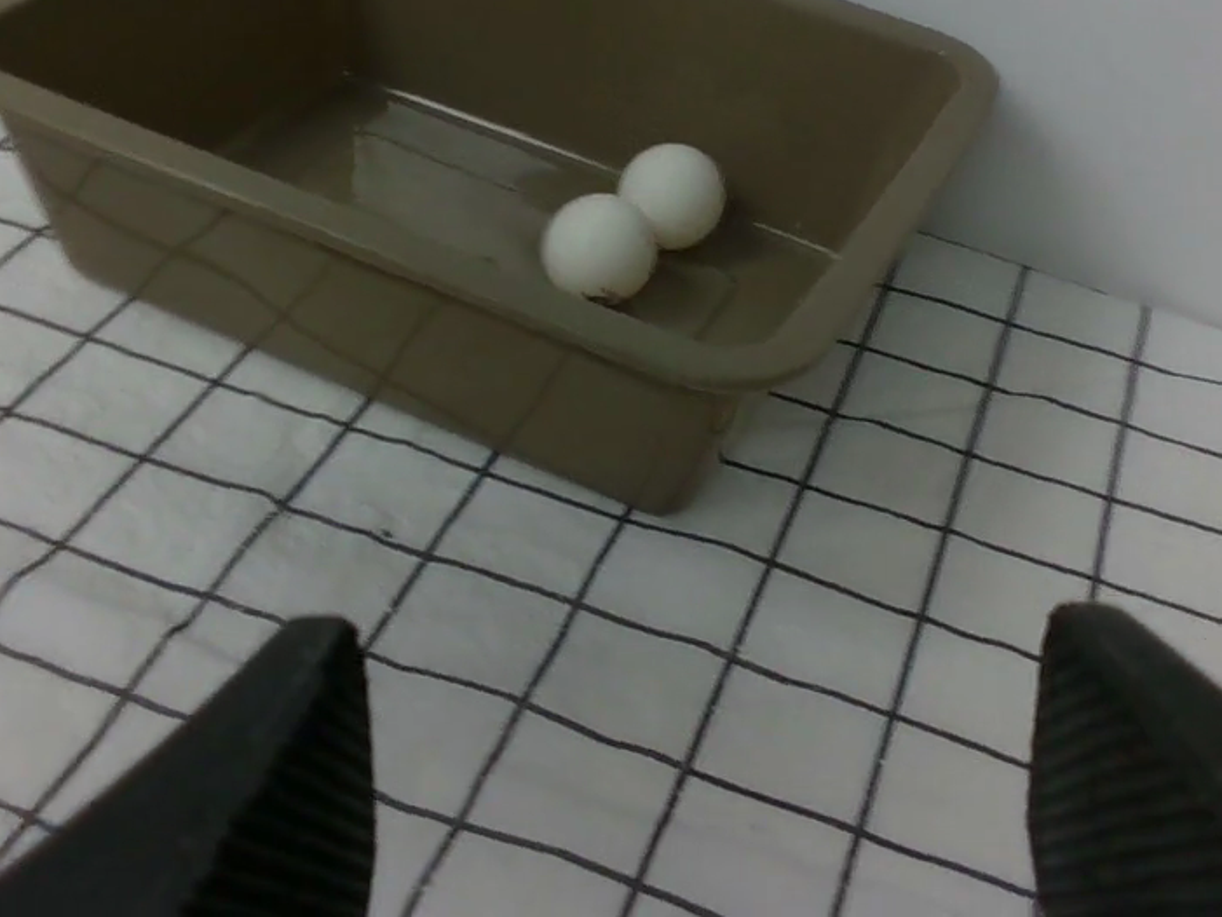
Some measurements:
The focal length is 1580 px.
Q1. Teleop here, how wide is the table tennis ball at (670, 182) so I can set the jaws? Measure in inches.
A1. 1.3

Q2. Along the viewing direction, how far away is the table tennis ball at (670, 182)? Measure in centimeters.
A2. 58.5

